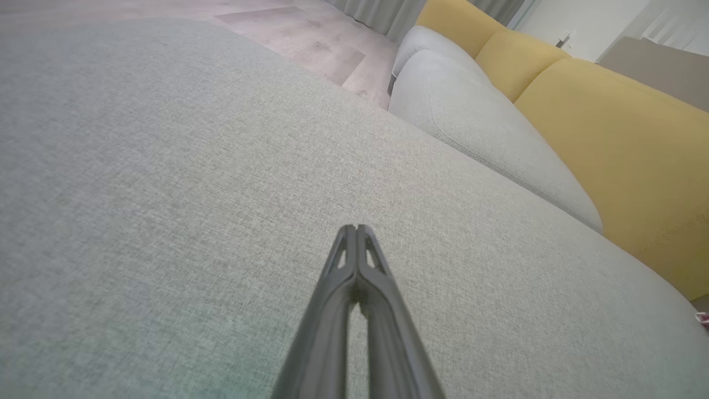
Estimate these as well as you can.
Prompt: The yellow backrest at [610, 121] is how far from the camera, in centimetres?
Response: 85.2 cm

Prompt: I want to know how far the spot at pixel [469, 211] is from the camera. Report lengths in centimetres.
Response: 26.7 cm

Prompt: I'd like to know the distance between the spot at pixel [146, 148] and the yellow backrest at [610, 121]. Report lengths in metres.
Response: 1.214 m

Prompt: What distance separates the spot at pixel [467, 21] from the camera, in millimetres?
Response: 2250 mm

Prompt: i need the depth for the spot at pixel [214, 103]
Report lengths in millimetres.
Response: 217 mm

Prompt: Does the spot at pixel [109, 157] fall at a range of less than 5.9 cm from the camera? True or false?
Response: False

